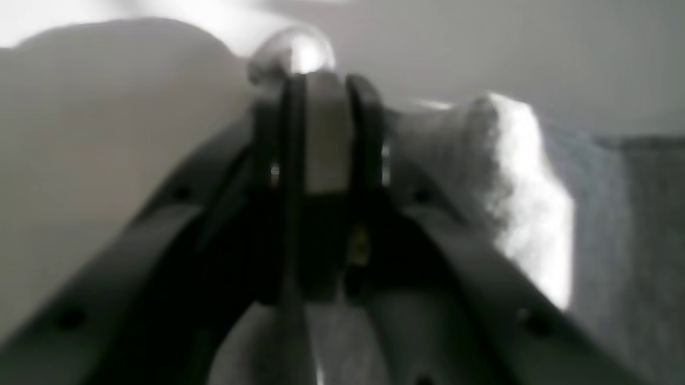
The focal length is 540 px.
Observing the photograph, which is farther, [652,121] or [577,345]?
[652,121]

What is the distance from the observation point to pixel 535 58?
0.422 feet

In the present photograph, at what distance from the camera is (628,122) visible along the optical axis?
0.128m

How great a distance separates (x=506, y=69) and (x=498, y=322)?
0.080 metres

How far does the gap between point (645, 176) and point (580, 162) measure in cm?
1.5

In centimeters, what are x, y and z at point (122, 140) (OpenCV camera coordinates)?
(-5.2, -1.2, 12.1)

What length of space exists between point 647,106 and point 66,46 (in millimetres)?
138

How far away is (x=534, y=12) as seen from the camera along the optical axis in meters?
0.129

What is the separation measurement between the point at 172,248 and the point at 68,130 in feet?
0.215

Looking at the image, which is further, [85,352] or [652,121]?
[652,121]

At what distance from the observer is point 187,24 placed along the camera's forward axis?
12.4 centimetres

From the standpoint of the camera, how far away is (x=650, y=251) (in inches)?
4.93

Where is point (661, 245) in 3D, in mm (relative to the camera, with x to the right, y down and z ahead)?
(71, 11, 125)

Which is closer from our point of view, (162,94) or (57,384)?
(57,384)

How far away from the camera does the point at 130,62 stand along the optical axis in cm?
12.2

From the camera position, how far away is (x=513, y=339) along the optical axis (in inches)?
2.51

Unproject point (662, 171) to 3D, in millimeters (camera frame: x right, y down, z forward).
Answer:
(73, -5, 127)

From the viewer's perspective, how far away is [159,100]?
0.123m

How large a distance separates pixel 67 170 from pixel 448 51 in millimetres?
94

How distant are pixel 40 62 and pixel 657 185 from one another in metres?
0.146

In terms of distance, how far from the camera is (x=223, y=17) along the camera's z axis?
4.91 inches
